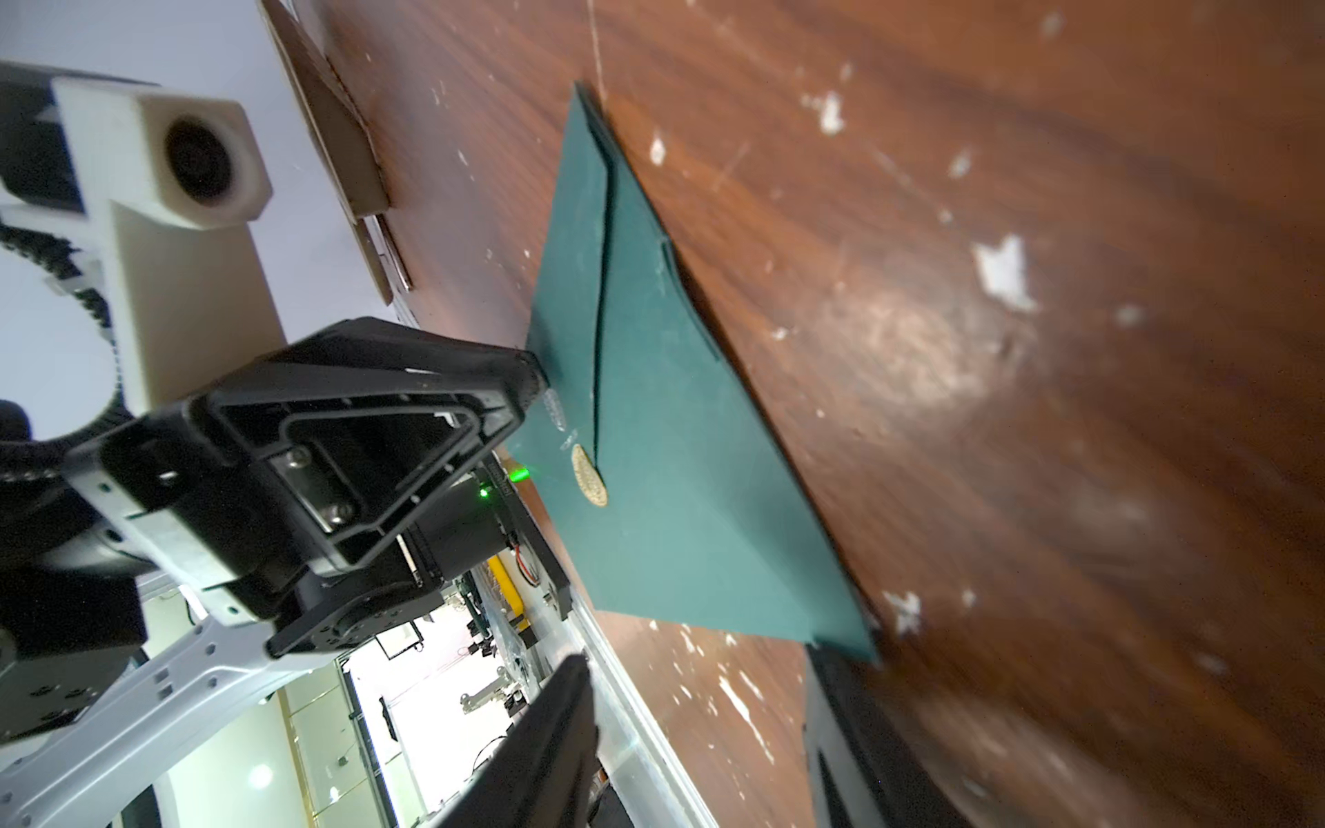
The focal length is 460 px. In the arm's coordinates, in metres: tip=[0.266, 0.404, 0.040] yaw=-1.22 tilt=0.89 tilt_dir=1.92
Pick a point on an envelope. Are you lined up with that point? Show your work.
Envelope: at (666, 430)
Where the gripper would land, going straight down: (762, 611)
Offset right in the picture: about -0.033 m
Offset up in the picture: about 0.031 m
Picture right, in the arm's axes = (cos(yaw), sin(yaw)) = (cos(-1.22), sin(-1.22)) = (0.344, -0.939)
Picture up, in the arm's axes = (-sin(yaw), cos(yaw)) = (0.939, 0.344)
Move = offset right * picture right + offset up * picture up = -0.033 * (0.344, -0.939) + 0.031 * (0.939, 0.344) = (0.018, 0.042) m
Goal = tip + move = (0.266, 0.404) + (0.018, 0.042) = (0.284, 0.446) m
Length of the move = sqrt(0.018^2 + 0.042^2) = 0.046 m
Lined up (within 0.02 m)? 0.046 >= 0.02, so no
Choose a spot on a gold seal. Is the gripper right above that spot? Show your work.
Gold seal: at (590, 476)
Where the gripper would land, going straight down: (762, 611)
Offset right in the picture: about -0.083 m
Offset up in the picture: about -0.009 m (measured in the arm's xy plane; from this camera angle, the point appears above the landing spot)
Picture right, in the arm's axes = (cos(yaw), sin(yaw)) = (cos(-1.22), sin(-1.22)) = (0.344, -0.939)
Picture up, in the arm's axes = (-sin(yaw), cos(yaw)) = (0.939, 0.344)
Move = offset right * picture right + offset up * picture up = -0.083 * (0.344, -0.939) + (-0.009) * (0.939, 0.344) = (-0.037, 0.075) m
Goal = tip + move = (0.266, 0.404) + (-0.037, 0.075) = (0.229, 0.479) m
Length of the move = sqrt((-0.037)^2 + 0.075^2) = 0.084 m
Lined up (within 0.02 m)? 0.084 >= 0.02, so no
